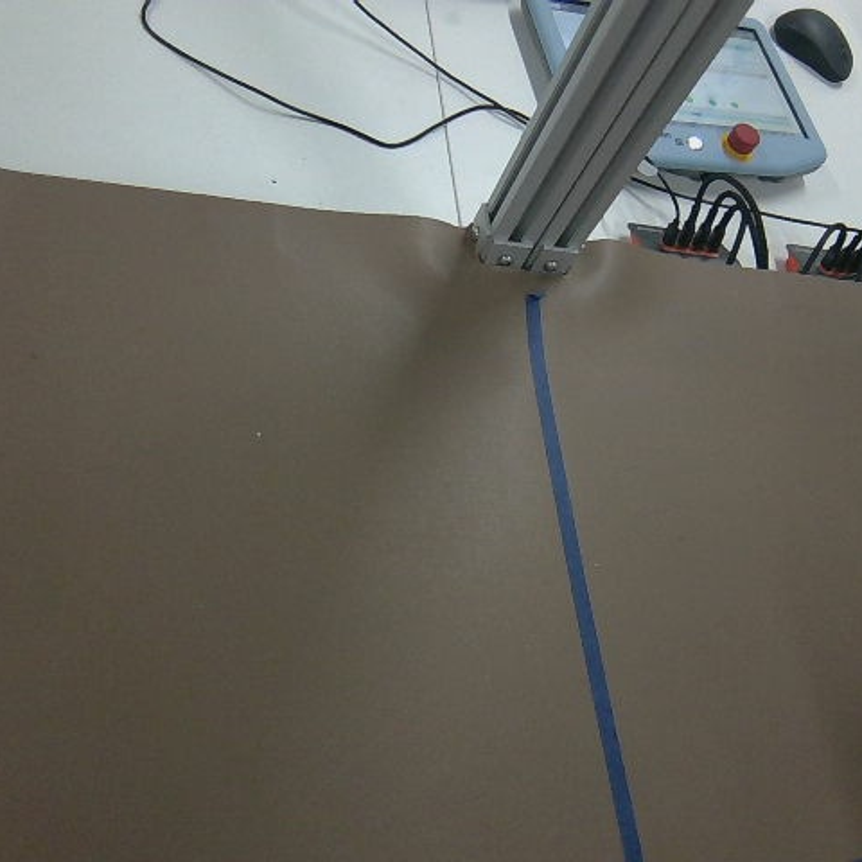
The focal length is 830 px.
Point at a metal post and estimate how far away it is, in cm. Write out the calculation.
Location: (597, 128)
Endpoints: (550, 84), (647, 152)
Size in the image = sqrt((647 - 550)**2 + (152 - 84)**2) = 118 px
Real size ~ 6.7 cm
Distance from the camera = focal length * real size / size in the image = 830 * 6.7 / 118 = 47.1 cm
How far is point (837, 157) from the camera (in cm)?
92.2
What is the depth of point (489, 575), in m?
0.445
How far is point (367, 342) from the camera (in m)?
0.483
